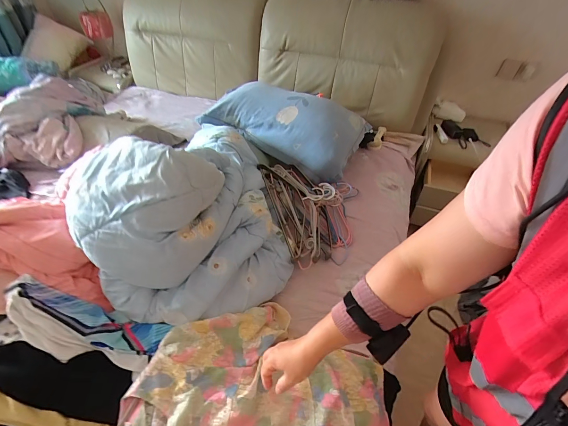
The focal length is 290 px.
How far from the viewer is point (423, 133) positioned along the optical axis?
1.47 m

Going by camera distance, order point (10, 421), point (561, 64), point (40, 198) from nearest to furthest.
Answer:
point (10, 421), point (40, 198), point (561, 64)

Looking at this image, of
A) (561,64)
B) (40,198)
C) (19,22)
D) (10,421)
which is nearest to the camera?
(10,421)

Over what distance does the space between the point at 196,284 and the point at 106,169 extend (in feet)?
1.12

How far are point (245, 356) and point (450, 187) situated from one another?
4.032ft

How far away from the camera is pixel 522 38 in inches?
51.62

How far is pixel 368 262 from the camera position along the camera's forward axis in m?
0.96

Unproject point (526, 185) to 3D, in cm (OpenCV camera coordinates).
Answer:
(20.9, -2.4, 24.7)

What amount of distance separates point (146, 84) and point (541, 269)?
7.200ft

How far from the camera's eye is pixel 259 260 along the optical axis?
0.81 metres

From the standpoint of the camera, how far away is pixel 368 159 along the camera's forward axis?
1343 mm

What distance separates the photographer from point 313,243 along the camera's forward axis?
92.7 centimetres

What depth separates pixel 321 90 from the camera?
142.0 centimetres

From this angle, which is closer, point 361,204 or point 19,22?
point 361,204

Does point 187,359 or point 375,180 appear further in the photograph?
point 375,180

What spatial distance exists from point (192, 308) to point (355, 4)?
1457 millimetres

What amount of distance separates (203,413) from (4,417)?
14.85 inches

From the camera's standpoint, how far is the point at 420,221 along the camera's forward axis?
1.46 m

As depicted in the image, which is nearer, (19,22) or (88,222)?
(88,222)

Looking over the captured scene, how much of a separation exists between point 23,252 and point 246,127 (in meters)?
0.86

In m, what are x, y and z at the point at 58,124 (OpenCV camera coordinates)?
(-0.891, -0.350, 1.133)

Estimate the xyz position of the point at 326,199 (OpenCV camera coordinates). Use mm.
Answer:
(147, -48, 983)

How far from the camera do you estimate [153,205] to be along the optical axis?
0.63 m
